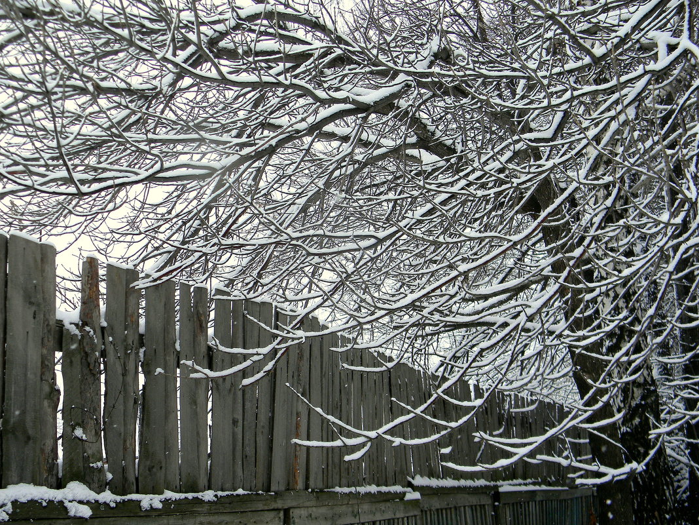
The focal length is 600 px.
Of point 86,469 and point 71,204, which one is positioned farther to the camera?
point 71,204

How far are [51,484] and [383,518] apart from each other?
8.40 feet

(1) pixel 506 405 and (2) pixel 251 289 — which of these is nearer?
(2) pixel 251 289

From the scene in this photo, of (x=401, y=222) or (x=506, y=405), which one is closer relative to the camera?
(x=401, y=222)

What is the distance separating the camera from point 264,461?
3.43 m

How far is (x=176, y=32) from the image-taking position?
3278 millimetres

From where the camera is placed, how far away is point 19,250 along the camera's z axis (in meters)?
2.40

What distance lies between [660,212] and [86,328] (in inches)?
285

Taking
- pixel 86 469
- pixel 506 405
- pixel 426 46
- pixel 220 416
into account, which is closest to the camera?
pixel 86 469

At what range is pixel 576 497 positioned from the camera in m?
8.01

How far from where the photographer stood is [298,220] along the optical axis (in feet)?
19.1

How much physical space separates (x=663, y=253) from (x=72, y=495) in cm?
317

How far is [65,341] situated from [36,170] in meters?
1.06

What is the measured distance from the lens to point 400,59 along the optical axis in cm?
508

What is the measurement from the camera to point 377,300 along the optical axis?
166 inches

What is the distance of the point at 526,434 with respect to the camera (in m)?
7.03

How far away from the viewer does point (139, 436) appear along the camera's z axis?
278cm

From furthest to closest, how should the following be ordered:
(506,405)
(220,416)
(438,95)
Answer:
1. (506,405)
2. (438,95)
3. (220,416)

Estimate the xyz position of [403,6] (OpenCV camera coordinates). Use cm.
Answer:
(50, -238, 556)

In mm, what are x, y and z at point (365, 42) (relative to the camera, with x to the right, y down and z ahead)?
(94, -1289, 3522)

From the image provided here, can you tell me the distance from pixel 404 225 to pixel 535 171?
40.5 inches

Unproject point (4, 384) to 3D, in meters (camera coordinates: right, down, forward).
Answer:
(-1.31, 0.46, 2.28)

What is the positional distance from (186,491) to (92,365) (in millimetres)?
815
